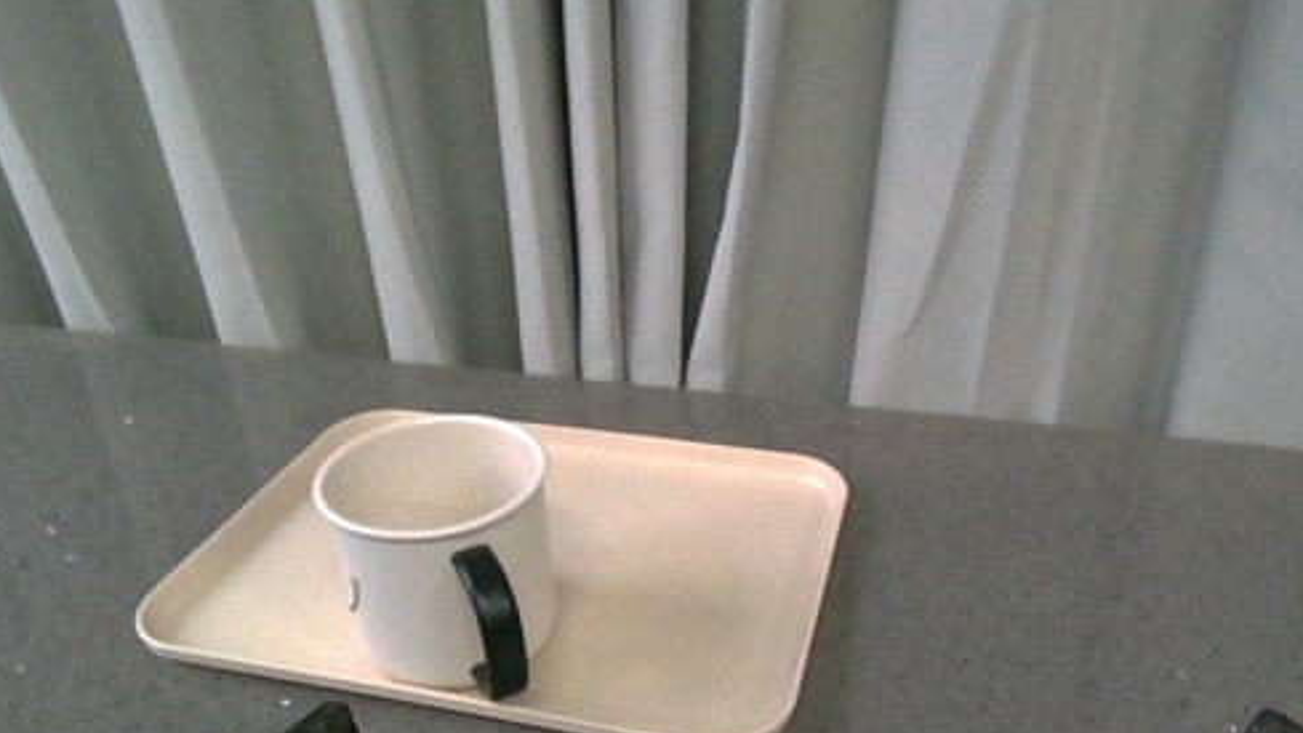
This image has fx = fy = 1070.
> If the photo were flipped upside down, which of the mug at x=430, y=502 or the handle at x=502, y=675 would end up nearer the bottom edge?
the mug
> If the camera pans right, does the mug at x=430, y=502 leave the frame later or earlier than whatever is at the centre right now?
earlier
